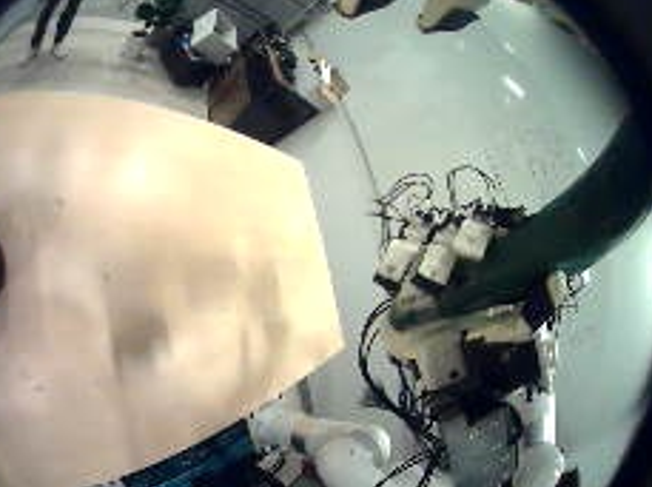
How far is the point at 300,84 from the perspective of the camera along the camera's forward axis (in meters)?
1.187

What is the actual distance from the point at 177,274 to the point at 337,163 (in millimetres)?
1181

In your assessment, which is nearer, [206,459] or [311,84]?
[206,459]

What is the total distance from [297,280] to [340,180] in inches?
33.48

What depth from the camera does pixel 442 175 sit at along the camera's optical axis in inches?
39.30

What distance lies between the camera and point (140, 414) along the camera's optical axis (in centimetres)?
18.7

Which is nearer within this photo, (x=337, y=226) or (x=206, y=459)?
(x=206, y=459)

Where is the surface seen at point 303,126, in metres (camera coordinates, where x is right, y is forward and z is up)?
(-0.140, 1.471, 0.856)

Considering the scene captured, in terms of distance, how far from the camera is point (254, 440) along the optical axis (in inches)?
14.48

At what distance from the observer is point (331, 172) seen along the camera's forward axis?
1.339 meters

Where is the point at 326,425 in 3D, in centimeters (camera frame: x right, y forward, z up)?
(1.5, 34.5, -37.4)

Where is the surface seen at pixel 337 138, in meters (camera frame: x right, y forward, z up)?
(0.088, 1.327, 0.677)

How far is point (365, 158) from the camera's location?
122.0cm

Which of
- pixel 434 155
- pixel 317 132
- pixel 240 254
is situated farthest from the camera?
pixel 317 132

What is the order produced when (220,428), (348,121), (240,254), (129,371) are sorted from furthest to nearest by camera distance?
(348,121) → (240,254) → (220,428) → (129,371)

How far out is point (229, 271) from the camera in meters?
0.440

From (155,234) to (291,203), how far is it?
1.548ft

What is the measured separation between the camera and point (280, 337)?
0.509 metres

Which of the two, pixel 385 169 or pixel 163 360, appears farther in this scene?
pixel 385 169

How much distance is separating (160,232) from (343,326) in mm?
1134

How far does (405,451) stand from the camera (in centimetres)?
93.2

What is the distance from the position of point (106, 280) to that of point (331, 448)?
0.474m

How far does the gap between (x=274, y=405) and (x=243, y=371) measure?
0.159 meters
